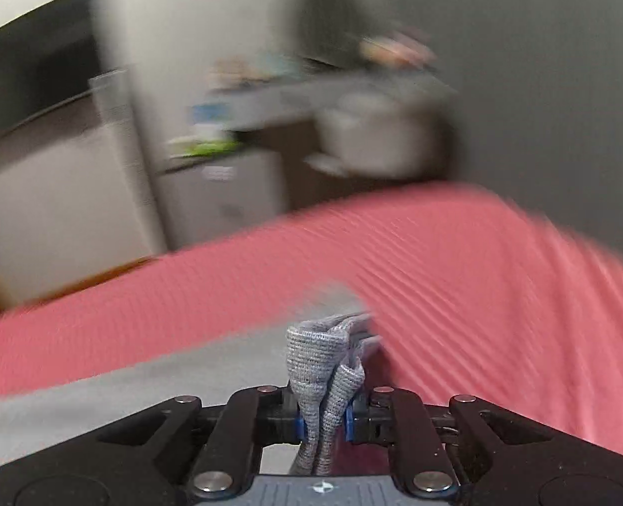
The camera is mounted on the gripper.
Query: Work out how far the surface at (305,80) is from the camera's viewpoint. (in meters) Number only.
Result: 1.358
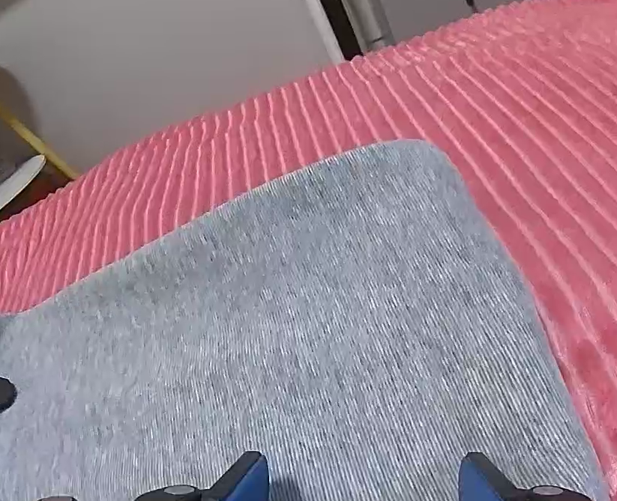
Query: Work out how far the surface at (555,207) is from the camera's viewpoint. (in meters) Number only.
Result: 0.246
